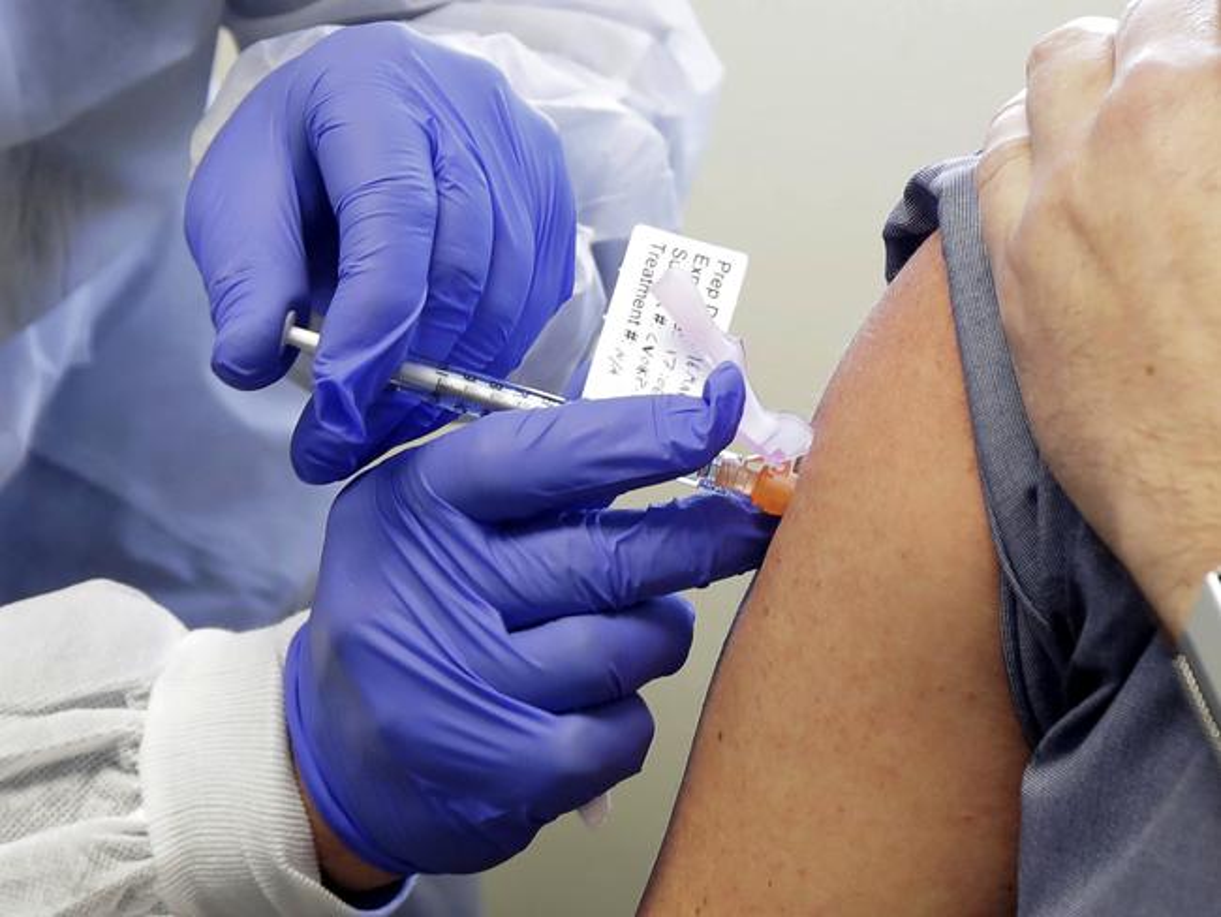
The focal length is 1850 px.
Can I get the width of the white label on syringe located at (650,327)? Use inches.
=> 1.2 inches
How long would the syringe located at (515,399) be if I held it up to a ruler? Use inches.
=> 5.6 inches
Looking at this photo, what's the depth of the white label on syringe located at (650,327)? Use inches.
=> 18.7 inches
